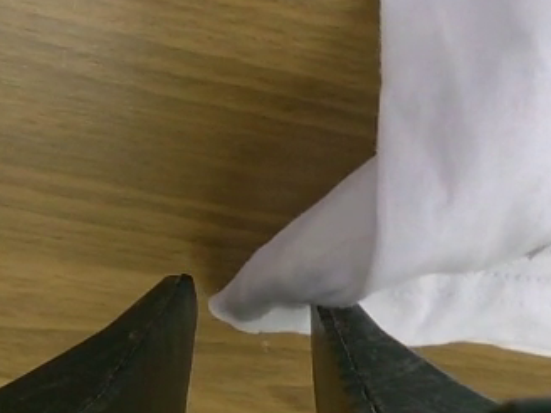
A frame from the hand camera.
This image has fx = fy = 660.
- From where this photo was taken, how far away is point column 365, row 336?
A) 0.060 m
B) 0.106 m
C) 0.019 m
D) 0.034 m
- B
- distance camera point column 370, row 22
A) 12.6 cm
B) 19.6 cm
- A
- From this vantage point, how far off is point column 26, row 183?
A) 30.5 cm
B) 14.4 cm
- B
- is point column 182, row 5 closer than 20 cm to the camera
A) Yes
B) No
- A
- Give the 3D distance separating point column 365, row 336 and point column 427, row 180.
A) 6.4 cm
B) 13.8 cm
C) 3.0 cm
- C
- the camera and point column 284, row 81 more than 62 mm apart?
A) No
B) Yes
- B
